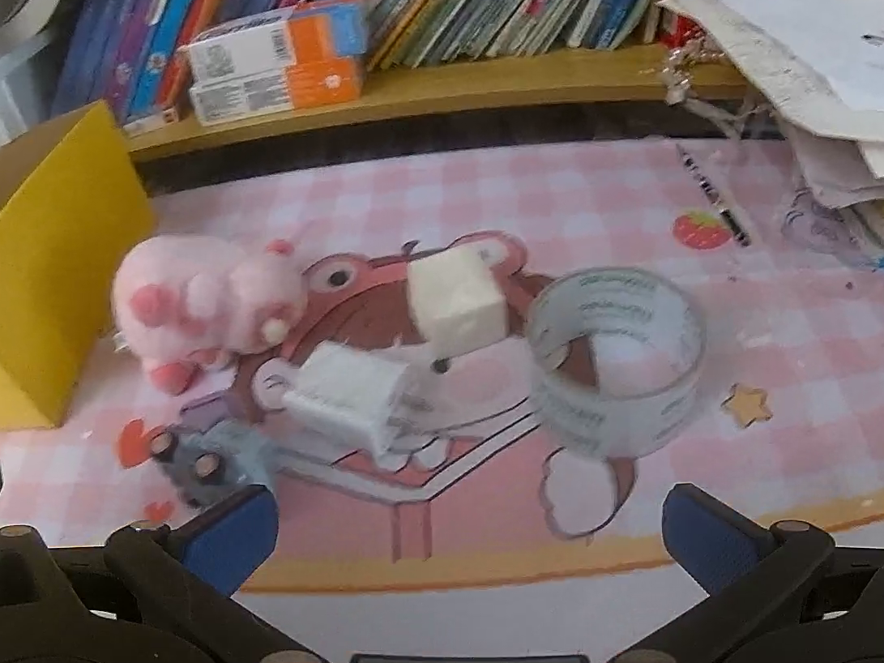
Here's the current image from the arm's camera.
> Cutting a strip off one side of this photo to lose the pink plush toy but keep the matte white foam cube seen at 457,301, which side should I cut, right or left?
Left
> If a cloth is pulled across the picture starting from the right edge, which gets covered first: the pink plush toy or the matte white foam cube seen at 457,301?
The matte white foam cube
